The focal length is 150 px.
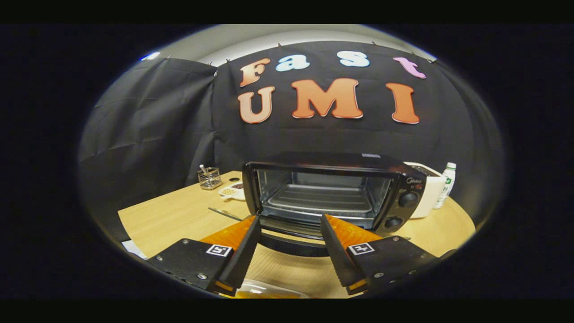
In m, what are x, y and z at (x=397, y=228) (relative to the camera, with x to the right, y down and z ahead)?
(0.213, 0.138, 0.208)

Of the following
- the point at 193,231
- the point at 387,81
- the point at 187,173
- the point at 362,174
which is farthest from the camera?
the point at 187,173

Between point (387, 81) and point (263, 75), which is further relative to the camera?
point (263, 75)

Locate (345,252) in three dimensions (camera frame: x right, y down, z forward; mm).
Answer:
(37, 66, 78)

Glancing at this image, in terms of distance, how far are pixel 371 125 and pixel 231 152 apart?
0.918 metres

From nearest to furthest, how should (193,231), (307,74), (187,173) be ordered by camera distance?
(193,231) < (307,74) < (187,173)

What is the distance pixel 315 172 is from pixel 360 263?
0.634 feet

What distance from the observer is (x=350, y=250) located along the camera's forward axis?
74 mm

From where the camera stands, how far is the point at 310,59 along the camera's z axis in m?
0.620

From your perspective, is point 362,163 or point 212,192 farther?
point 212,192

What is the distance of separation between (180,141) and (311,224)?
98.0cm

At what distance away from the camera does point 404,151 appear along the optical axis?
574 mm

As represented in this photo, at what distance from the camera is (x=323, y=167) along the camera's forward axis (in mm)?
240

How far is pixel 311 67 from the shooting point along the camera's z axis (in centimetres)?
63.9

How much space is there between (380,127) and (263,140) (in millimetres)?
665

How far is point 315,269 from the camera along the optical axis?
20.4 centimetres

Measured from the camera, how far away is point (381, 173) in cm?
20.5

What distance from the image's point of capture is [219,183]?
60.2 centimetres

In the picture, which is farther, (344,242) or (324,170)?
(324,170)

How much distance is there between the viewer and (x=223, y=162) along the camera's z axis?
3.353 ft

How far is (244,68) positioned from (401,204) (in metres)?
1.202

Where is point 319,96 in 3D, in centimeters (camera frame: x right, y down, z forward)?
(15.0, -42.7, 67.2)

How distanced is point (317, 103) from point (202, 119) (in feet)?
2.704
